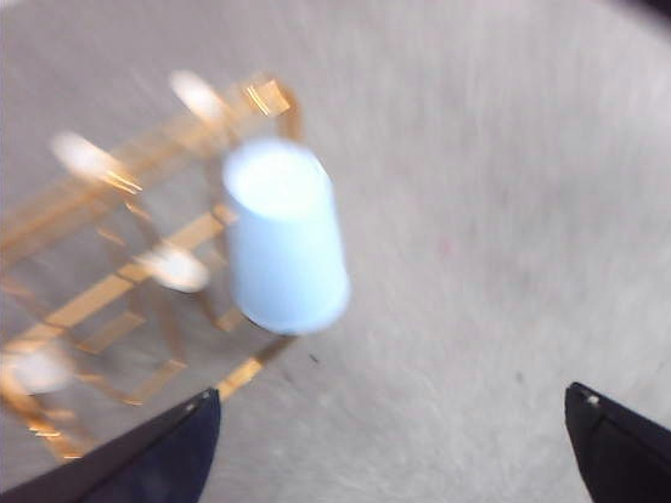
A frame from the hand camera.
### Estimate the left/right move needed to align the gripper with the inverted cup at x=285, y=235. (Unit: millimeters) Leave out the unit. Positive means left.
64

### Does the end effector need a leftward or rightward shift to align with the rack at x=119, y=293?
left

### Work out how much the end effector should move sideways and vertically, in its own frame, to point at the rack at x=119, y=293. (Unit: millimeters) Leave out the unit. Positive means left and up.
(217, -82)

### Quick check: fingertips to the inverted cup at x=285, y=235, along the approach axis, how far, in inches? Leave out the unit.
7.9

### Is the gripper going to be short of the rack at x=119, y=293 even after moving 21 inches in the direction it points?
No

